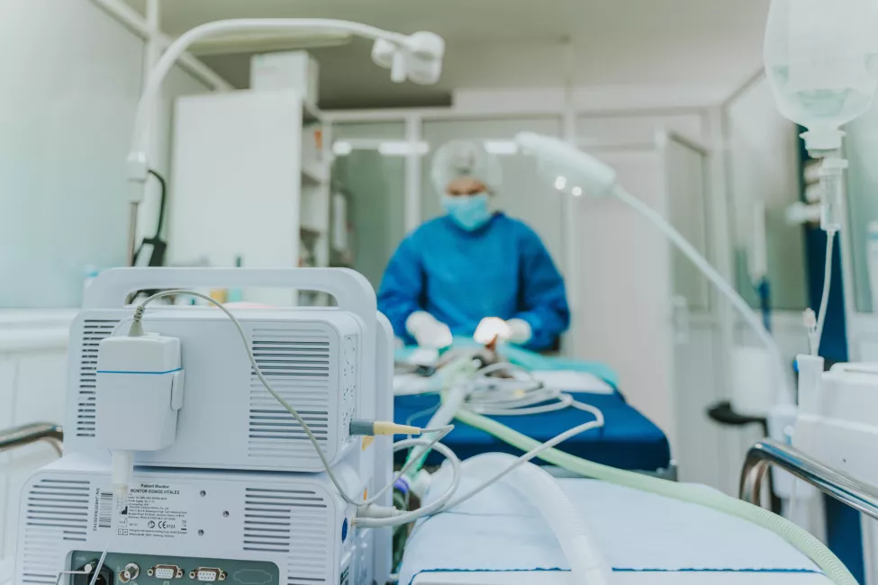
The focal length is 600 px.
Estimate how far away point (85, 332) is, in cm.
51.4
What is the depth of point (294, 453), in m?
0.483
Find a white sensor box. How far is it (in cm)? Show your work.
Location: (138, 391)
Endpoints: (133, 450), (143, 335)
Size in the image = √((143 − 133)² + (450 − 335)²) = 115 px
Real size ≈ 9.0 cm
Distance = focal length × real size ÷ size in the image = 600 × 9.0 ÷ 115 = 47.0 cm
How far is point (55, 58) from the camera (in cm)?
137.4
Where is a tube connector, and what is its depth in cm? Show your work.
Location: (832, 193)
Endpoints: (830, 233), (834, 156)
Size in the image = √((834 − 830)² + (233 − 156)²) = 77 px
Real size ≈ 8.4 cm
Distance = focal length × real size ÷ size in the image = 600 × 8.4 ÷ 77 = 65.5 cm
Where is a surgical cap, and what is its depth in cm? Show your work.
Location: (465, 166)
Endpoints: (433, 163), (499, 167)
Size in the image = √((499 − 433)² + (167 − 163)²) = 66 px
Real size ≈ 20.0 cm
Distance = focal length × real size ÷ size in the image = 600 × 20.0 ÷ 66 = 181.8 cm
